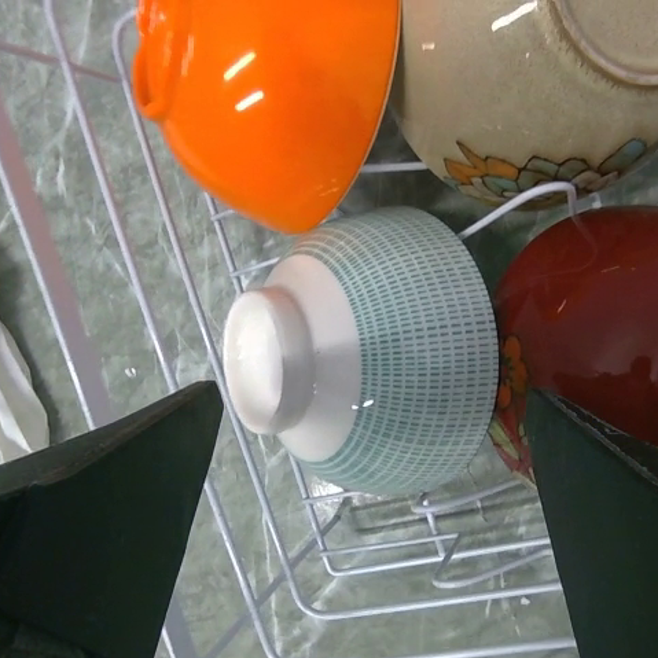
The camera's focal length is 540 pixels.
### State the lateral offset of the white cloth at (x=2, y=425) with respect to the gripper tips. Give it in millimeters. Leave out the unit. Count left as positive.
225

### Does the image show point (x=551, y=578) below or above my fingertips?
below

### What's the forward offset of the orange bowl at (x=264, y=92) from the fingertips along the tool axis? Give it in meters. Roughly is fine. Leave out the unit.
0.07

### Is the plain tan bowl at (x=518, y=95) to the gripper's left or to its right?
right

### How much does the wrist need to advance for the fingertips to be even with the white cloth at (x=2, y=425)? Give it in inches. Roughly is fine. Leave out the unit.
3

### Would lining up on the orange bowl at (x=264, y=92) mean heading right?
nope

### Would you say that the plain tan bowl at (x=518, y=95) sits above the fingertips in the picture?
yep

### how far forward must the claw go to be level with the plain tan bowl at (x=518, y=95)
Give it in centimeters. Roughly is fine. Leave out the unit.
6

